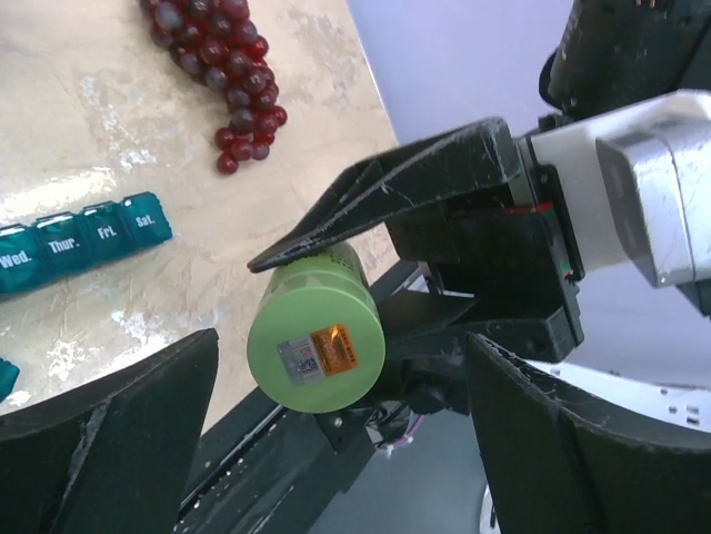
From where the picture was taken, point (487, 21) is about 55cm away.
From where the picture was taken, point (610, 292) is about 62cm away.
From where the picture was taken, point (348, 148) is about 55cm away.
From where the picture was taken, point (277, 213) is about 45cm away.
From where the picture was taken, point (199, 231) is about 38cm away.
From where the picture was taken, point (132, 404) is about 9cm away.
